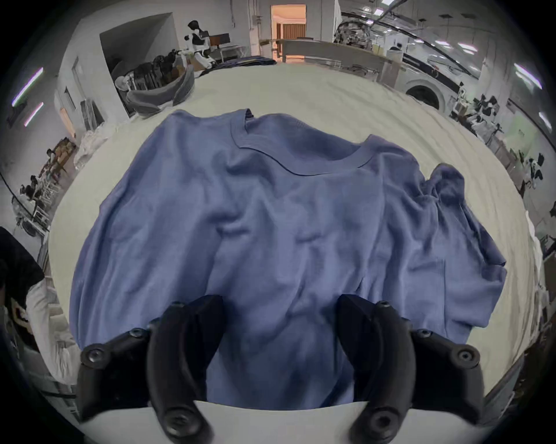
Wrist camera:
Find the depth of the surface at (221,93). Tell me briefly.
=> About 273 mm.
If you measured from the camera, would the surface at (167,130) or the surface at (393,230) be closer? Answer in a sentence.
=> The surface at (393,230) sits closer.
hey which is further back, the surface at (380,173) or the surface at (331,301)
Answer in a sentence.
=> The surface at (380,173) is farther.
